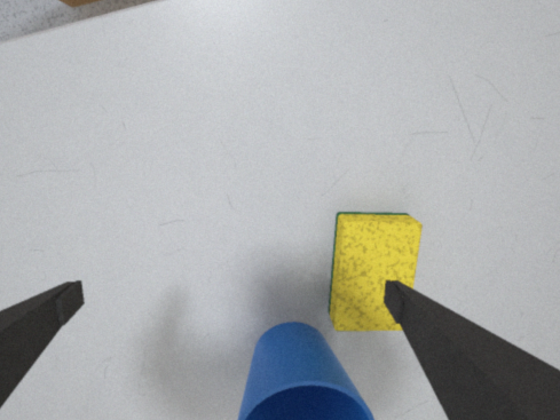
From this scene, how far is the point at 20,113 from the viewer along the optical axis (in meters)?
0.25

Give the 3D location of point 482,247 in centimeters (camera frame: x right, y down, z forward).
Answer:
(16.1, 3.0, 30.2)

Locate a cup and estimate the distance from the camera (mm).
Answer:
(301,415), 296 mm

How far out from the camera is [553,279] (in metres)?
0.32

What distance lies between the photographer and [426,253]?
0.984 feet

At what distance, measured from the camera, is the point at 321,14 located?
0.809 feet

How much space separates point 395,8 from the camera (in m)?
0.25

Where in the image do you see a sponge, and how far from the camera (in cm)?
(368,266), 26.9 cm

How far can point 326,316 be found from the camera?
1.013 feet

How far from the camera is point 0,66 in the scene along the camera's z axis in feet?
0.79

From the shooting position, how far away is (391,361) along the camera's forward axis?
1.067 ft

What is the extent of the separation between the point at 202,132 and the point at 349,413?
223 mm

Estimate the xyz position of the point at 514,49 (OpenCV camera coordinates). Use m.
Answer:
(0.162, -0.110, 0.262)
